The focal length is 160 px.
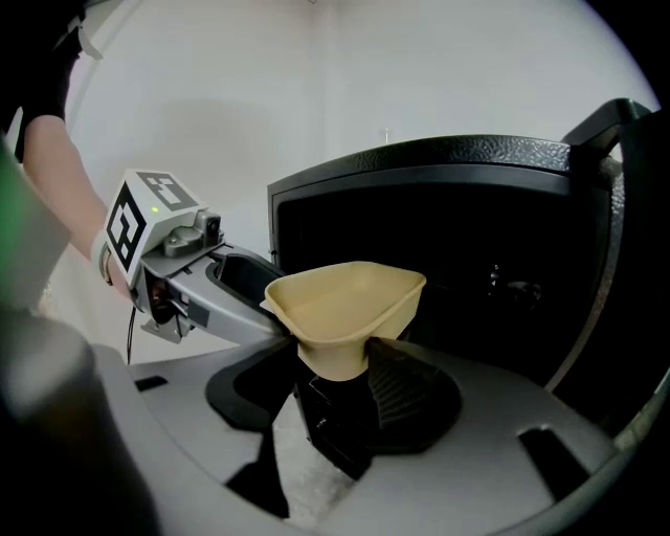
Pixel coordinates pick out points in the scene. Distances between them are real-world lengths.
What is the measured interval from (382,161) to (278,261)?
0.206 meters

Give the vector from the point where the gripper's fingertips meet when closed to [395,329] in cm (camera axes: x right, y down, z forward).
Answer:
(5.4, -0.2, 0.6)

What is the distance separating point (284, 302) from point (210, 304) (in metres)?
0.061

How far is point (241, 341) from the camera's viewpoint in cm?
9.4

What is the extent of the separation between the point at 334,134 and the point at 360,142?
120mm

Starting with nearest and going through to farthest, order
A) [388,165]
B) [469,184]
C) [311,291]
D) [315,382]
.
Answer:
[469,184] → [388,165] → [311,291] → [315,382]

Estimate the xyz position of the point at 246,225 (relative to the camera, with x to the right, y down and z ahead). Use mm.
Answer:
(-317, -134, 519)

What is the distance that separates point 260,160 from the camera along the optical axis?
19.58 inches

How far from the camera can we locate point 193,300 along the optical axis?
0.087 meters

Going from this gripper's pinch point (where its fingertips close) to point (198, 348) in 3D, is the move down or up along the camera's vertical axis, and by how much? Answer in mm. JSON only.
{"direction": "down", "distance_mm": 258}

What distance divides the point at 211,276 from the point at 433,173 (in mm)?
183

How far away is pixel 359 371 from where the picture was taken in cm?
9.7

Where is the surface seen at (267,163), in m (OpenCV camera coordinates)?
(-0.256, -0.377, 0.519)

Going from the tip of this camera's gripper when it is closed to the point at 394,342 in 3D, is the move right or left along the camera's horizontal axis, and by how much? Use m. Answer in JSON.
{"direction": "right", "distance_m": 0.040}

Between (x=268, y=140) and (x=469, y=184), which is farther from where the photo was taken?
(x=268, y=140)

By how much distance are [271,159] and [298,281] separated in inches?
23.69

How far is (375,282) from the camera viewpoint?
0.180 m

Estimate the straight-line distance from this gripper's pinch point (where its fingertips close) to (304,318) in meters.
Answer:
0.035

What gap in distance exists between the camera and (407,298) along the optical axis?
0.116 metres

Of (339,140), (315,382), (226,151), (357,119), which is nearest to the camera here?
(315,382)

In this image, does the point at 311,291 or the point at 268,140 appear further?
the point at 268,140

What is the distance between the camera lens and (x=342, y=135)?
0.527 metres

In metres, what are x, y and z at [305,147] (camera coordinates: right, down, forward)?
(-0.130, -0.508, 0.598)

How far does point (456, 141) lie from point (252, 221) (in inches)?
23.59

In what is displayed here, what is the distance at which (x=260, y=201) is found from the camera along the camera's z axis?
1.753 ft

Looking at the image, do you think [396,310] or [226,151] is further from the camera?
[226,151]

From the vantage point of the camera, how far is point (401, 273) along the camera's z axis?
16.2 cm
